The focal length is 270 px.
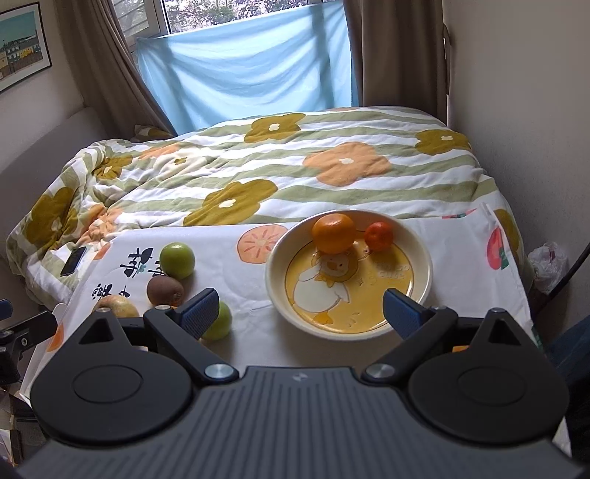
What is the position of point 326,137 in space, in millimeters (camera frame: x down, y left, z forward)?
(-354, -113, 1058)

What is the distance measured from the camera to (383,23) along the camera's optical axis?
3.401 feet

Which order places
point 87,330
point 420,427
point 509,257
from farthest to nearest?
point 509,257 → point 87,330 → point 420,427

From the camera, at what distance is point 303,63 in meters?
1.392

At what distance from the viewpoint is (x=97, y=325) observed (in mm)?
69

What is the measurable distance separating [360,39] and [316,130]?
2.095 ft

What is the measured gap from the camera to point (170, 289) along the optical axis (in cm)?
33.4

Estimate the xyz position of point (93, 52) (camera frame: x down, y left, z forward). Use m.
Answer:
(-1.114, 1.310, 1.107)

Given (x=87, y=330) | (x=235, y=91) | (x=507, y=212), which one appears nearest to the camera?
(x=87, y=330)

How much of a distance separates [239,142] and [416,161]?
0.764 metres

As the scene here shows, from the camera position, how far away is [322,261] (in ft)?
1.202

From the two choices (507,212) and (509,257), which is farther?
(507,212)

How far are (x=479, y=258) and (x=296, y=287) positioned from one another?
258 millimetres

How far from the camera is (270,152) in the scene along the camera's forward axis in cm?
104.3

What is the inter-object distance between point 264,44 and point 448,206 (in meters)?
1.327

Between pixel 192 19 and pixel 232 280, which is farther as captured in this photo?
pixel 192 19

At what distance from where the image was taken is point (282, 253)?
0.364m

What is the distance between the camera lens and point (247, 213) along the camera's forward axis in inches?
29.95

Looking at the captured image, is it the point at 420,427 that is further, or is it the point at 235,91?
the point at 235,91

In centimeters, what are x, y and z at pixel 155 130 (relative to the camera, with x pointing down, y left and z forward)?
(-63.2, 94.7, 156.9)

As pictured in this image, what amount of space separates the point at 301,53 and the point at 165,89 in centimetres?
89.5

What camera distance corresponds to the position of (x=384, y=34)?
3.538 ft

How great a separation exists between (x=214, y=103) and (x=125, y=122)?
669 millimetres
